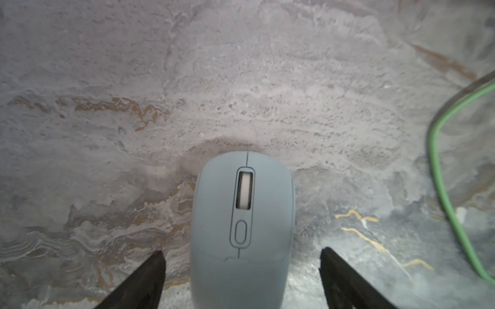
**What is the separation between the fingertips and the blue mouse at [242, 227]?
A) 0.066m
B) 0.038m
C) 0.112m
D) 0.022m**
D

